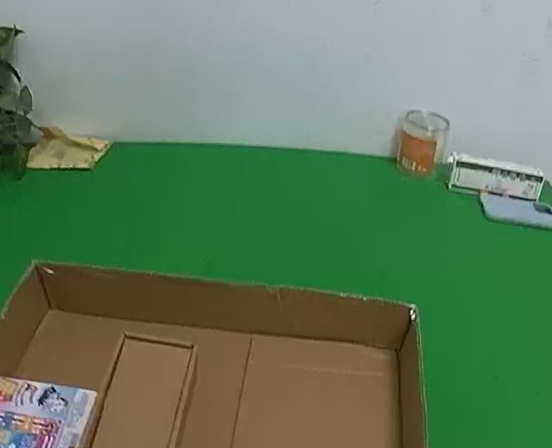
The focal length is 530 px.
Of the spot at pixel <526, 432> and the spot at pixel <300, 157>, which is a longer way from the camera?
spot at pixel <300, 157>
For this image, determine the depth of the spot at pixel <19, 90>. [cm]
91.1
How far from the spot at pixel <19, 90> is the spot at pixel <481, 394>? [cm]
92.2
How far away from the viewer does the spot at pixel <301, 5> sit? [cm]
83.4
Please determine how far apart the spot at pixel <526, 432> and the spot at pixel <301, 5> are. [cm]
71.0
